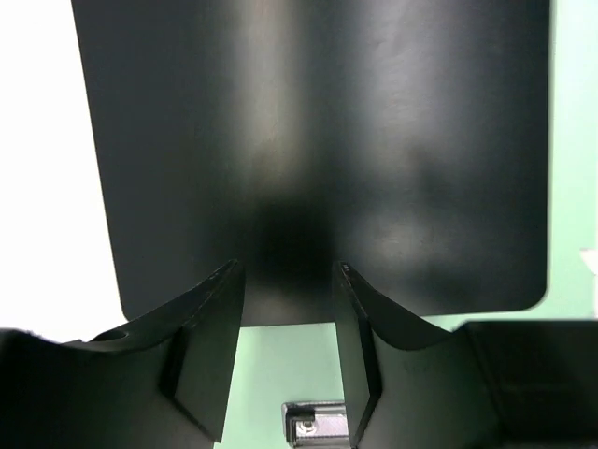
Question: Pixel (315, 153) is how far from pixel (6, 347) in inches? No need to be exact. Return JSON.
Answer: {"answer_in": 6}

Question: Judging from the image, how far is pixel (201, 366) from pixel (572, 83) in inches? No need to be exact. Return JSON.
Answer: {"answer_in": 8}

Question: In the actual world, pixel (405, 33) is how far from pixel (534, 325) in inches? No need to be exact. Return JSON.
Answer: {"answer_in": 7}

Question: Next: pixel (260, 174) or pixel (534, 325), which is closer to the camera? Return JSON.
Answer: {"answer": "pixel (534, 325)"}

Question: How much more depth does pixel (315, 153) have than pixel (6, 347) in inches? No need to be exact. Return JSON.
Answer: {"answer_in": 6}

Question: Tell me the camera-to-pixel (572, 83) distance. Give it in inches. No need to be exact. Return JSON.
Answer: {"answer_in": 7}

